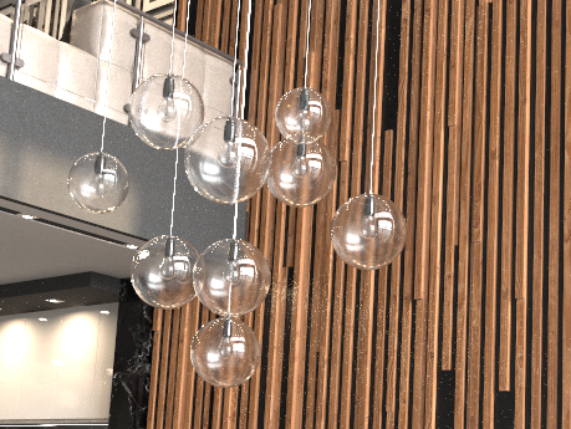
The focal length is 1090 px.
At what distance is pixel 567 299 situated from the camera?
518cm

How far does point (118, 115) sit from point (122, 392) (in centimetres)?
185

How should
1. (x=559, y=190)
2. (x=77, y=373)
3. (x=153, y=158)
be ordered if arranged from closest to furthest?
(x=559, y=190) < (x=153, y=158) < (x=77, y=373)

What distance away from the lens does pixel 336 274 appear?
242 inches

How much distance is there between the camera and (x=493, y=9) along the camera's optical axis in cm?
590

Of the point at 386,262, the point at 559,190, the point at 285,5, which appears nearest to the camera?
the point at 386,262

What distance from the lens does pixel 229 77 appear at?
22.7 ft

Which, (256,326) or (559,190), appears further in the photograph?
(256,326)

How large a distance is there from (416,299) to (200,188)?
9.88ft

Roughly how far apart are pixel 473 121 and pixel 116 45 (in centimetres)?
203

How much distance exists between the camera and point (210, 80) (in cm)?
678

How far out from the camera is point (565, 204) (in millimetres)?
5321

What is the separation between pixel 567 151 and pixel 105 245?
8.65 feet

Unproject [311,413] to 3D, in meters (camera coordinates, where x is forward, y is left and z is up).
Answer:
(6.04, -0.15, -1.12)

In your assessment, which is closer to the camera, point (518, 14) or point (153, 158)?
point (518, 14)

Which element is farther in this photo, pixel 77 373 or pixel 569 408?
pixel 77 373

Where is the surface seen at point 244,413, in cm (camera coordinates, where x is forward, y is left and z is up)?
(637, 24, -118)

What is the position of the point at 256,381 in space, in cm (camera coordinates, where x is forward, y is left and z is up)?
(635, 17, -98)

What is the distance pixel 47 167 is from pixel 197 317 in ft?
5.36

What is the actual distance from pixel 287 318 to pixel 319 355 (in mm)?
334

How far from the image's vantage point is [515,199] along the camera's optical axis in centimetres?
554

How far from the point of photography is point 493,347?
5.39m

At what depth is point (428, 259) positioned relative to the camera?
579 centimetres
